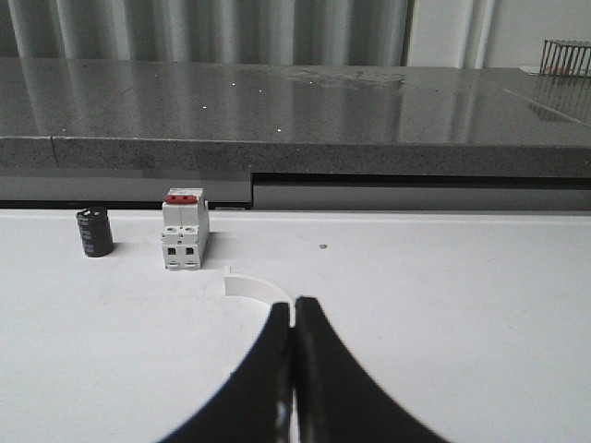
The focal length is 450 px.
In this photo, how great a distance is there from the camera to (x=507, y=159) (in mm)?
548

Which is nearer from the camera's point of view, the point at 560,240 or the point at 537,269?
the point at 537,269

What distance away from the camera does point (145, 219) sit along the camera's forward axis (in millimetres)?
566

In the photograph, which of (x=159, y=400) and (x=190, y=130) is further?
(x=190, y=130)

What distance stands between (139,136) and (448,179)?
391mm

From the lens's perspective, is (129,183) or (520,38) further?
(520,38)

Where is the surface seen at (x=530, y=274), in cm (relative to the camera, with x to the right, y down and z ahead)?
(24.7, 6.6, 47.6)

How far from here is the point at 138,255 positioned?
490mm

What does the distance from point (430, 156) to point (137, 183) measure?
361 mm

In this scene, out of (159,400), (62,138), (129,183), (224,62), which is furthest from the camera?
(224,62)

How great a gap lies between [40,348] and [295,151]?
32.2 centimetres

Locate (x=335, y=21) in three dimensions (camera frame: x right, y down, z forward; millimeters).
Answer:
(93, -409, 990)

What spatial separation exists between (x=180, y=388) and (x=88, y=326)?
0.368 feet

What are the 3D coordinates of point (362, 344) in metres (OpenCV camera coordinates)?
(0.058, 0.110, 0.375)

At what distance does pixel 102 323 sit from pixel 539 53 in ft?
3.601

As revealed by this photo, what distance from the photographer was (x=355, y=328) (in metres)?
0.393

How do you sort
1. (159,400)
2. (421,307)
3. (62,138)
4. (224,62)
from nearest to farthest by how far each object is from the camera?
(159,400) < (421,307) < (62,138) < (224,62)

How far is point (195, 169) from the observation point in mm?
546

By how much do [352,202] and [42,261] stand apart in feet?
1.201

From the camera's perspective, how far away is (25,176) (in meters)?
0.572

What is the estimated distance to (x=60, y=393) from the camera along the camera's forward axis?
32.3cm

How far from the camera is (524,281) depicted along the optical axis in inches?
18.25

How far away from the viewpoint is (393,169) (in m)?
0.552
